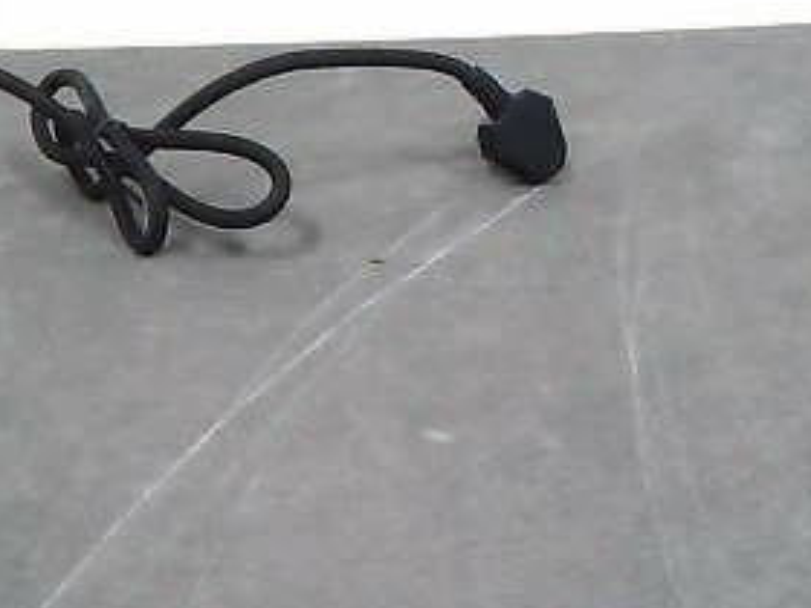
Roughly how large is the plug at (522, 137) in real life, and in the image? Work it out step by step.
True size ≈ 3.5 cm
Edge pixels: (504, 101), (543, 179)
Apparent size = sqrt((543 - 504)^2 + (179 - 101)^2) = 87 px
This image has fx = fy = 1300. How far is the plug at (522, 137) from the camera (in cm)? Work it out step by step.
Distance from the camera = focal length * true size / apparent size = 1300 * 3.5 / 87 = 52.3 cm
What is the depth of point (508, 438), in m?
0.39
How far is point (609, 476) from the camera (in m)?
0.37
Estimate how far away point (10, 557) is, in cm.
33.7
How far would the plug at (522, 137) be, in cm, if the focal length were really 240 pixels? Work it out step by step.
Distance from the camera = focal length * true size / apparent size = 240 * 3.5 / 87 = 9.7 cm
